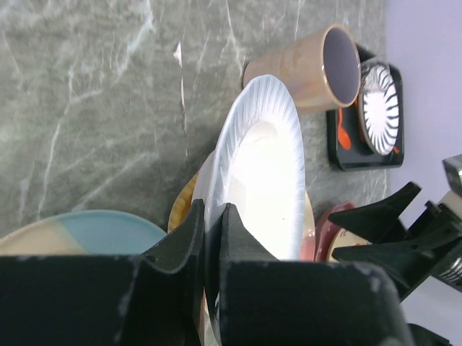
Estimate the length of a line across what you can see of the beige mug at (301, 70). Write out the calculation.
True span ≈ 7.9 cm
Edges: (290, 44), (319, 110)
Span in pixels = √((319 − 290)² + (110 − 44)²) = 72 px
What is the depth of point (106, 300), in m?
0.031
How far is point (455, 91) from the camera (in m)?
0.631
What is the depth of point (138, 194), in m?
0.271
